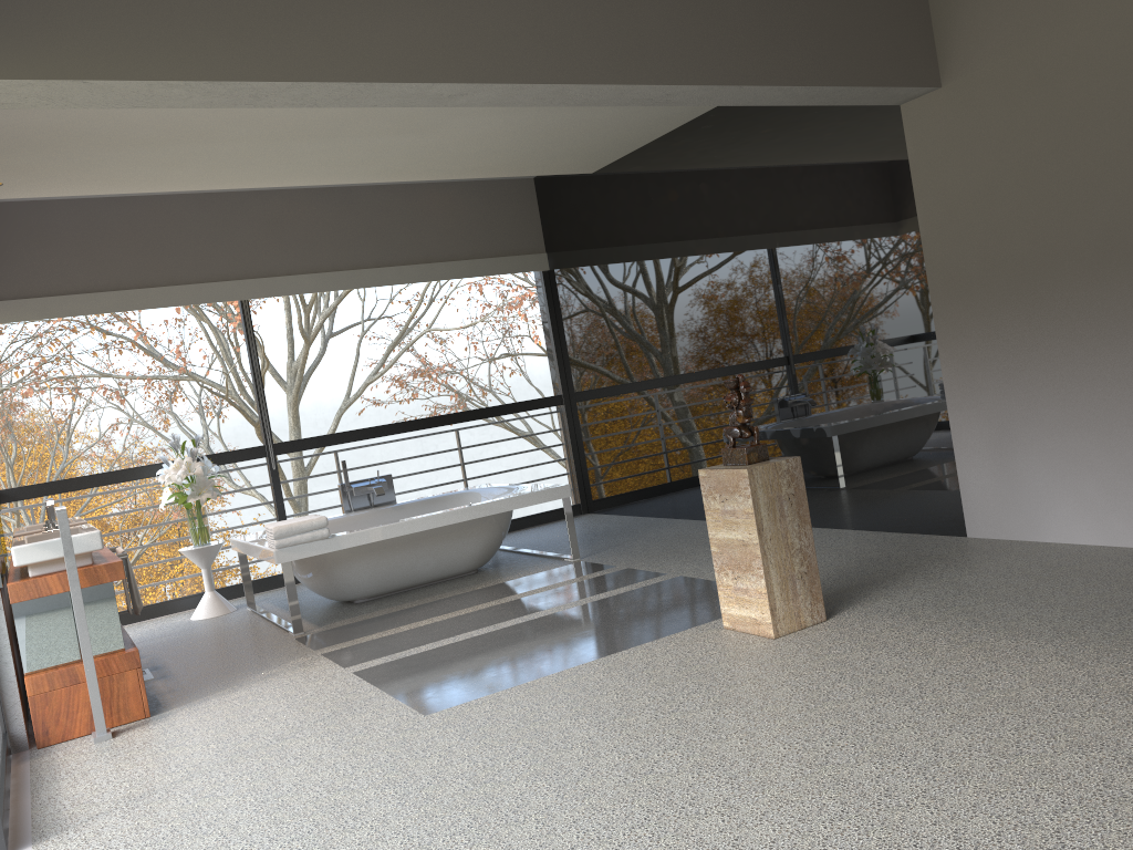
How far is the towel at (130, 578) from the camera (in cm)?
524.2
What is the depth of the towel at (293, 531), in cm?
572.7
